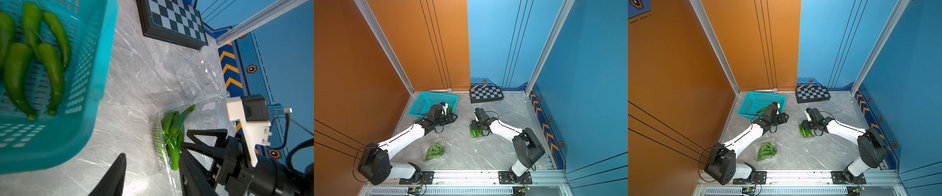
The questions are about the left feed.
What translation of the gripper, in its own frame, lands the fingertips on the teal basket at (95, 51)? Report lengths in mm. 73 millimeters left, then 74 millimeters up, then 84 millimeters forward
